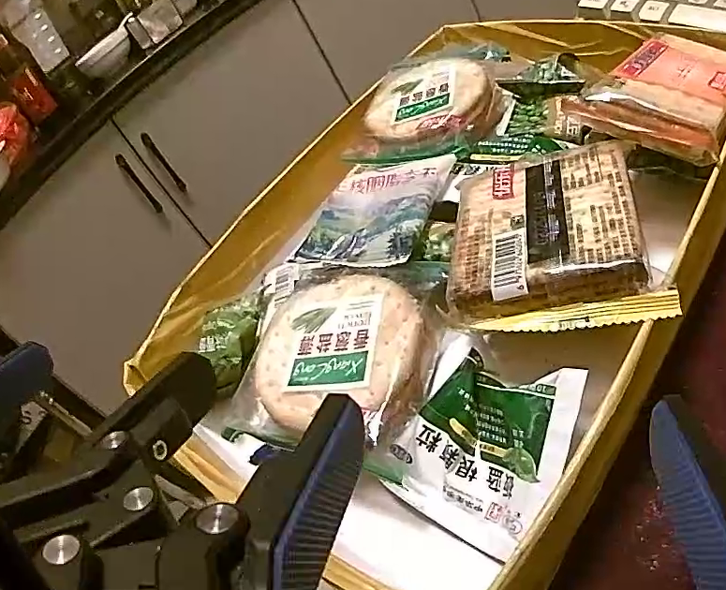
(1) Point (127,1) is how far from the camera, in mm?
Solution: 979
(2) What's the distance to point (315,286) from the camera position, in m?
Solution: 0.247
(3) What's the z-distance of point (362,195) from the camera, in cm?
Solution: 27.7
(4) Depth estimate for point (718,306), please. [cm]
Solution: 19.0
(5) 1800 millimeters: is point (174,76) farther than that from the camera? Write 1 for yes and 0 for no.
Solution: 0
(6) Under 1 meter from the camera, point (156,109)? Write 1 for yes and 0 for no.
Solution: 1
